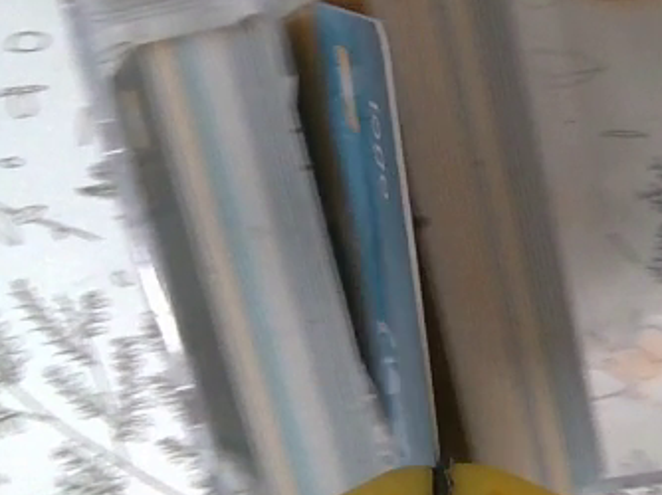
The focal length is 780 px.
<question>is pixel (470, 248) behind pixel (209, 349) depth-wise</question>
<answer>no</answer>
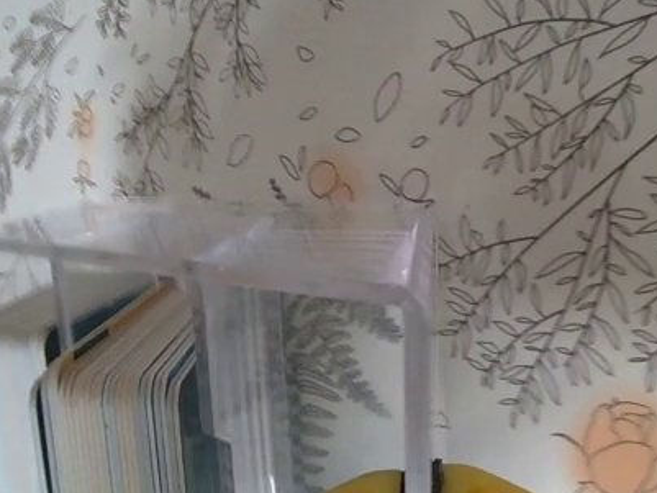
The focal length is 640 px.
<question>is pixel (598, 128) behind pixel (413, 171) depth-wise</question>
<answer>no</answer>
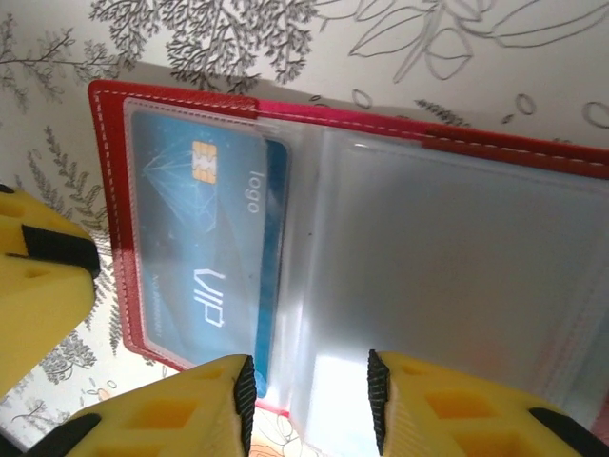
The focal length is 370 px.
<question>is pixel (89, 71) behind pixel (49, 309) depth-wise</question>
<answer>yes</answer>
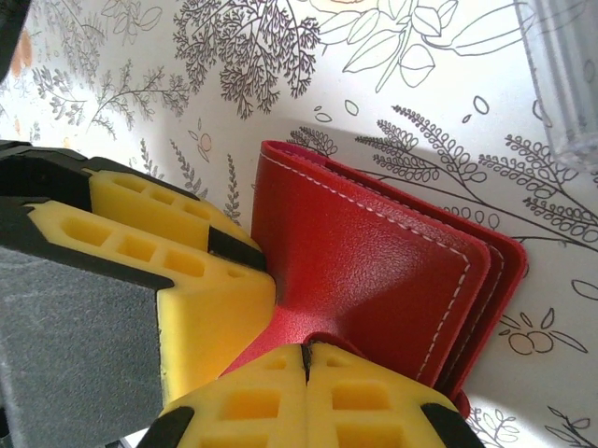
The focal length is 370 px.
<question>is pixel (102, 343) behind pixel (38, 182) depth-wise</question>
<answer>no</answer>
